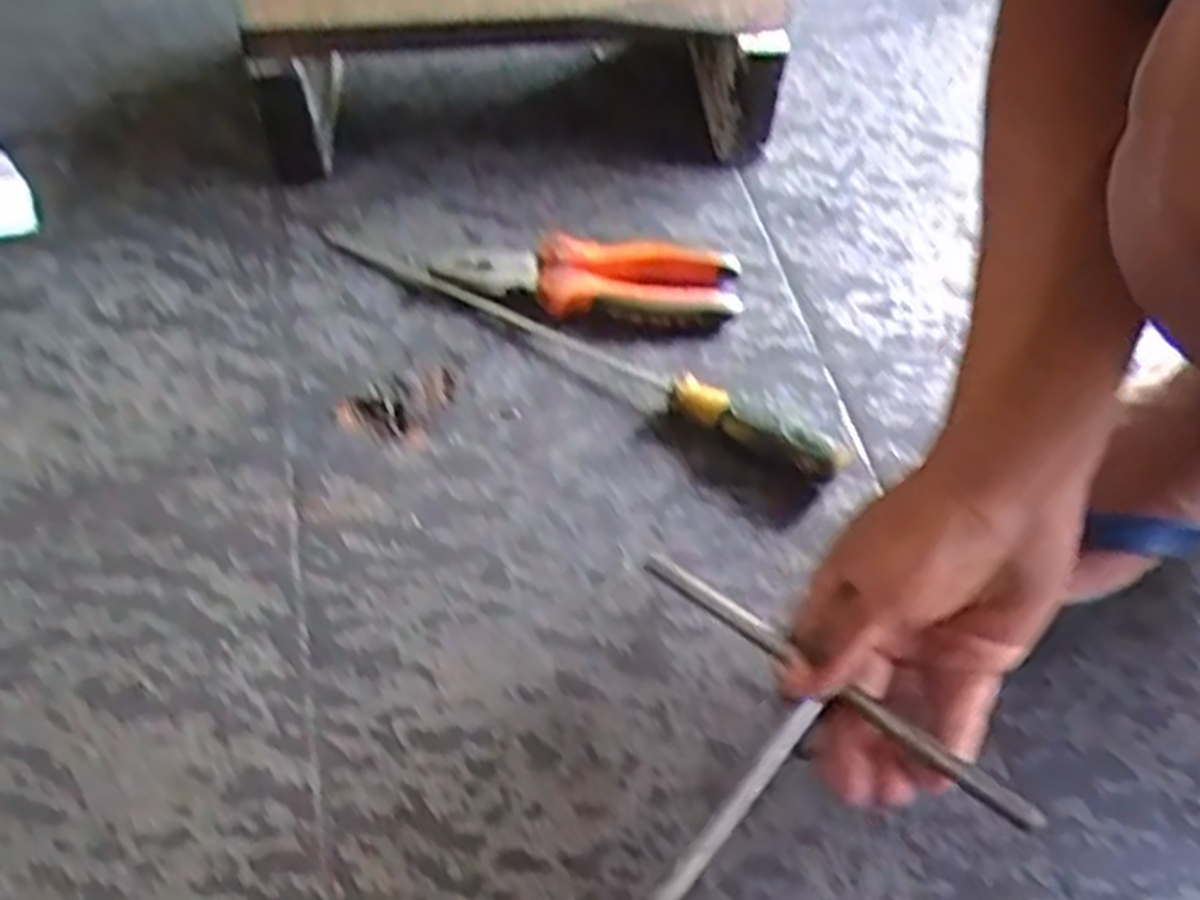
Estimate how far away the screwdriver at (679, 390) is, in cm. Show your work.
Opposite edges: (331, 231), (835, 476)
Real size across the view ≈ 31.3 cm
Size in the image = √((835 − 331)² + (476 − 231)²) = 560 px
Focal length ≈ 1090 px
Depth = focal length × real size / size in the image = 1090 × 31.3 / 560 = 60.9 cm
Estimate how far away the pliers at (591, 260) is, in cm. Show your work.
Opposite edges: (428, 268), (734, 294)
Real size across the view ≈ 17.8 cm
Size in the image = √((734 − 428)² + (294 − 268)²) = 307 px
Depth = focal length × real size / size in the image = 1090 × 17.8 / 307 = 63.2 cm
